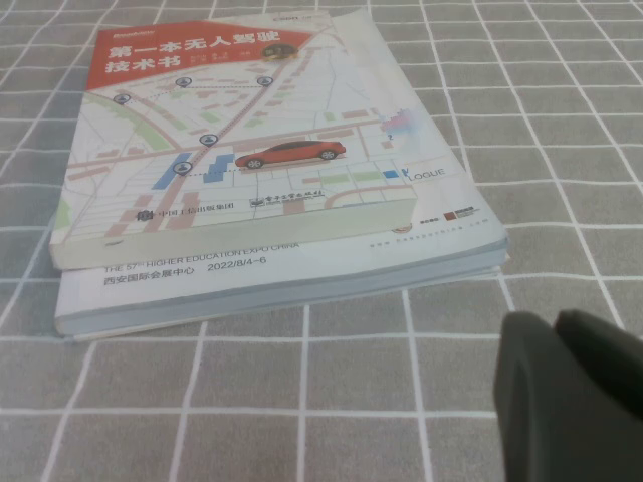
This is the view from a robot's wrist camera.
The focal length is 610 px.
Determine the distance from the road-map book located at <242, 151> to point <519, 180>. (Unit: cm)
16.5
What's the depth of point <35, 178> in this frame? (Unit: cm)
37.3
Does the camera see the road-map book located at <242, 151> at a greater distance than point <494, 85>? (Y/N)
N
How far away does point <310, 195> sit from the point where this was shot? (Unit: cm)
30.0
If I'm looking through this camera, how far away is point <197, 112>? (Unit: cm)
36.1
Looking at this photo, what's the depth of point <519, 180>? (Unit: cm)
36.3
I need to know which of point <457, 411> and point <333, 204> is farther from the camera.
point <333, 204>
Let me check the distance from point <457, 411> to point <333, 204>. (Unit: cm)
11.0
